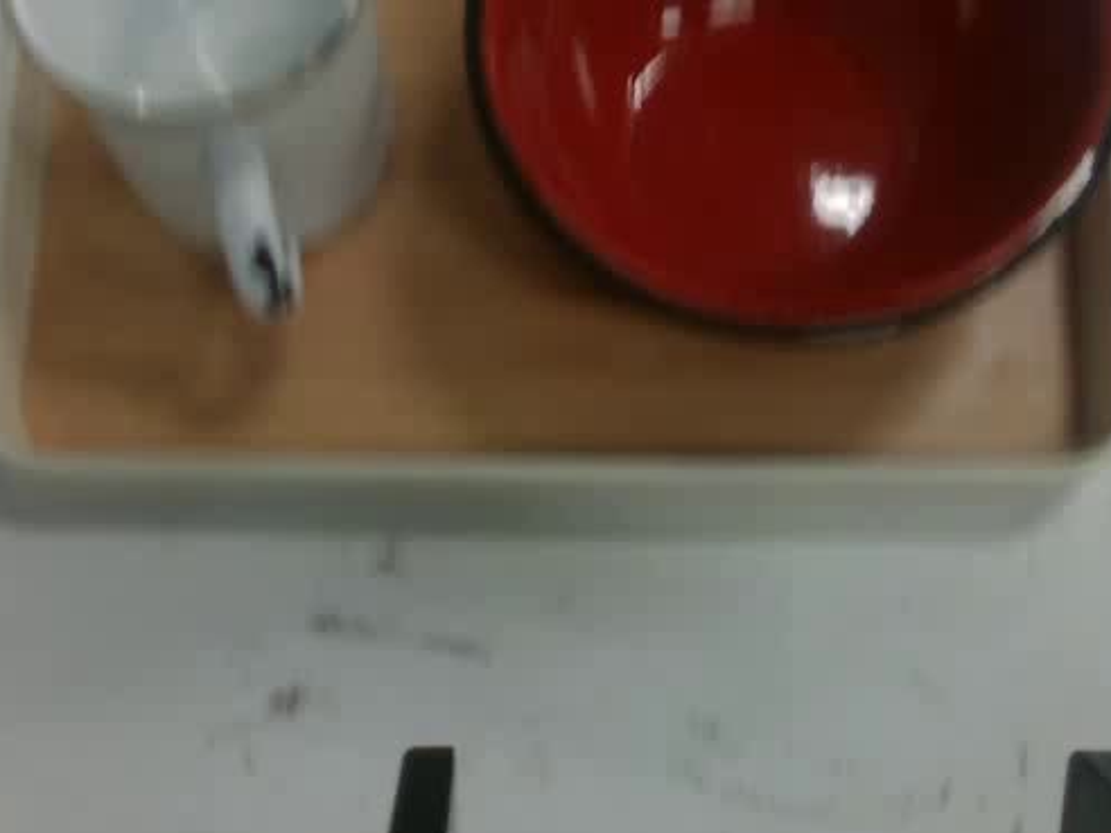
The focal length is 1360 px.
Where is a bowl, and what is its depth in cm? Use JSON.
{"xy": [789, 168], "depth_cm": 39.2}
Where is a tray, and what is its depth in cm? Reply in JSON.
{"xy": [459, 378], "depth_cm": 38.7}
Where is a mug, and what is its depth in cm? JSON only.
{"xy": [242, 114], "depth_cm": 32.7}
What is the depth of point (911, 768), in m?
0.360
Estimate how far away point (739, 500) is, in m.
0.376
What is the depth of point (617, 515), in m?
0.377
